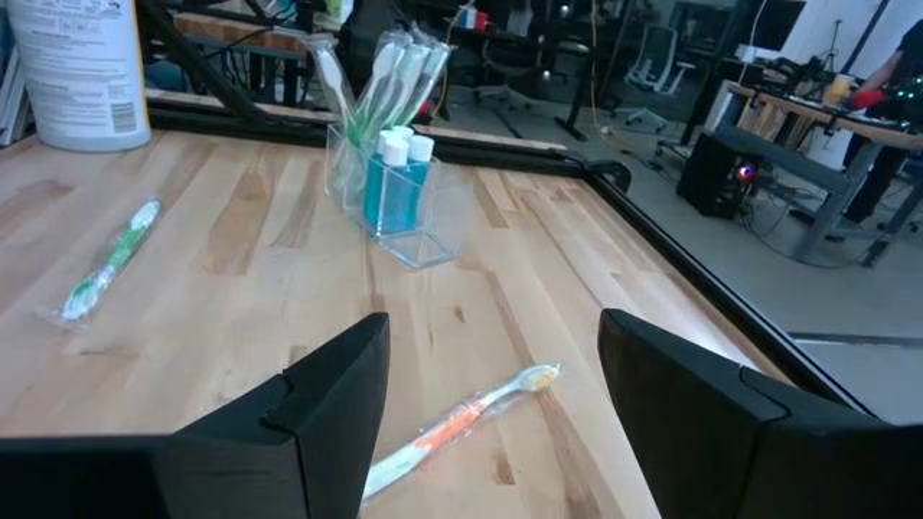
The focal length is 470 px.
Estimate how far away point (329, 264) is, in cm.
41.7
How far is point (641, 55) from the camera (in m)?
4.998
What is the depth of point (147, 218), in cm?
40.9
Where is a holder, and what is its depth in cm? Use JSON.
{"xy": [408, 202], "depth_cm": 46.7}
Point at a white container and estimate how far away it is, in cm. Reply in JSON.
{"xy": [78, 45], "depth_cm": 46.2}
